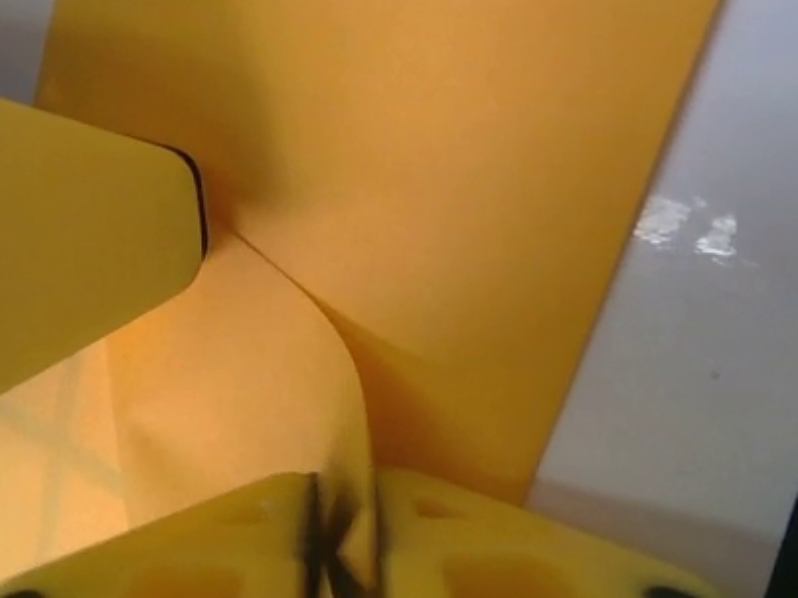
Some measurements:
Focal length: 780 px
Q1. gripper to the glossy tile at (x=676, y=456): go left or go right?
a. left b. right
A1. b

